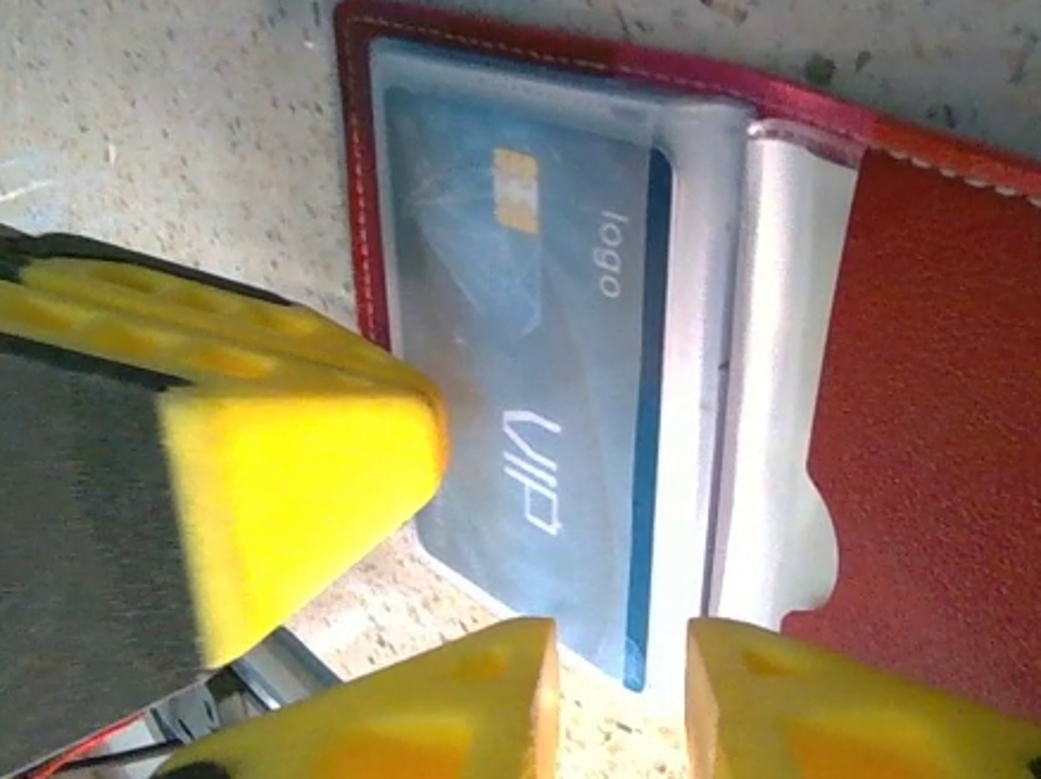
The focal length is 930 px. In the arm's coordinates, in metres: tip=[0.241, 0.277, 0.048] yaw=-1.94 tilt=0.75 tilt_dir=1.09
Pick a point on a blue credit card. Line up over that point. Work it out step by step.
Blue credit card: at (533, 357)
Spot straight below the gripper: (805, 519)
Gap right in the picture ≈ -0.042 m
Gap up in the picture ≈ 0.012 m
Picture right, in the arm's axes = (cos(yaw), sin(yaw)) = (cos(-1.94), sin(-1.94)) = (-0.361, -0.933)
Picture up, in the arm's axes = (-sin(yaw), cos(yaw)) = (0.933, -0.361)
Move = gap right × picture right + gap up × picture up = -0.042 × (-0.361, -0.933) + 0.012 × (0.933, -0.361) = (0.026, 0.035) m
Goal = tip + move = (0.241, 0.277) + (0.026, 0.035) = (0.267, 0.312) m
Distance to move = √(0.026² + 0.035²) = 0.044 m
Lined up before moving (within 0.02 m)? 0.044 ≥ 0.02, so no
